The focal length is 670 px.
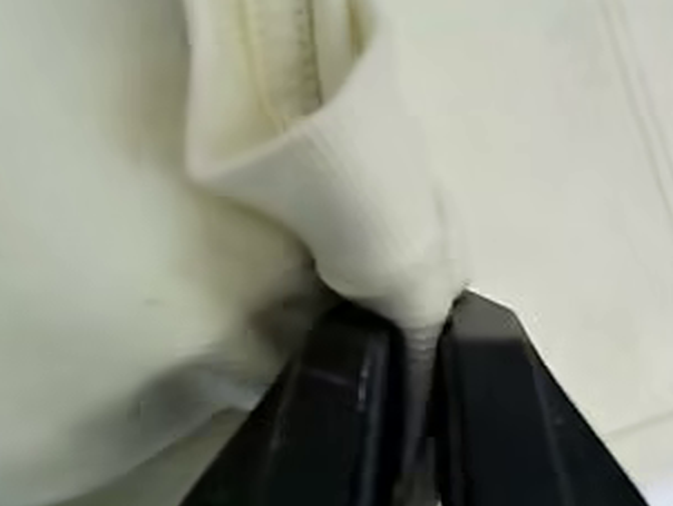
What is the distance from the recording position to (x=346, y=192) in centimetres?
7.1

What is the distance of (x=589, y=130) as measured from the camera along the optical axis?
112 mm

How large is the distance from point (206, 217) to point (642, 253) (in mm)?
74

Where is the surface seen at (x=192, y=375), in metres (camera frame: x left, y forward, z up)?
(0.016, 0.082, -0.014)

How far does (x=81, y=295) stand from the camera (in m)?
0.079

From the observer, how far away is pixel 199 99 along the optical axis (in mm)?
78

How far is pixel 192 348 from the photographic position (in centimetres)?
8.0

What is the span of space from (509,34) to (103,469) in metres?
0.088

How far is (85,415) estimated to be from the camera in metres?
0.081

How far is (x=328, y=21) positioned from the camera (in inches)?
3.20

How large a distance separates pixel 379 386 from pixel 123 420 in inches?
1.28

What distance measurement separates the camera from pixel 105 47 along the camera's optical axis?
8.3cm

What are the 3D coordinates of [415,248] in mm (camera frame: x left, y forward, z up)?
(-9, 72, 0)

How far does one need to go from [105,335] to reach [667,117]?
97mm

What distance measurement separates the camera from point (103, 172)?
3.20 inches

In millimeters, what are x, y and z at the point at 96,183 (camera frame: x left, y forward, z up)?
(27, 81, 8)
